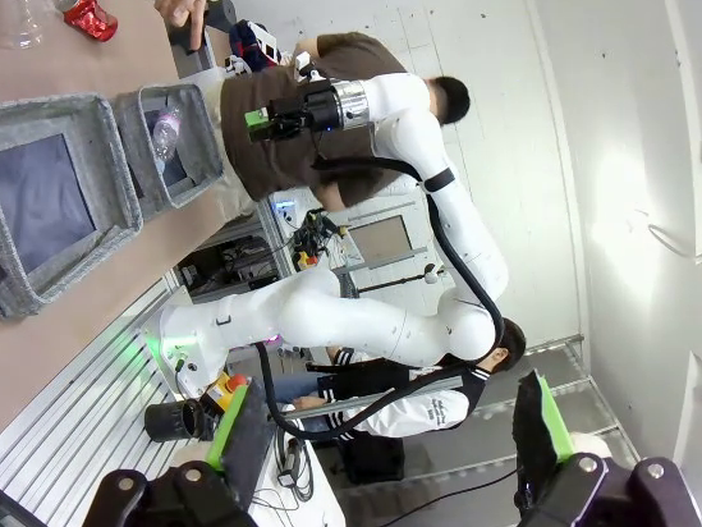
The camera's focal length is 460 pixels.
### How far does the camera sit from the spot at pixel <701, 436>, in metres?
1.9 meters

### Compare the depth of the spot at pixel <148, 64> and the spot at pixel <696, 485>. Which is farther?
The spot at pixel <696, 485>

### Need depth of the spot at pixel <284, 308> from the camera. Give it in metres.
0.9 meters

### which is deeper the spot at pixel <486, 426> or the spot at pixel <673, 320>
The spot at pixel <486, 426>

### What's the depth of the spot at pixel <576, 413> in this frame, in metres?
3.1 meters

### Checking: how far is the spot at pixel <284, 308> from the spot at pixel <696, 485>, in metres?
2.7 meters

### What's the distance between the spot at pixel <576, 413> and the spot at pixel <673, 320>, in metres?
1.3 meters

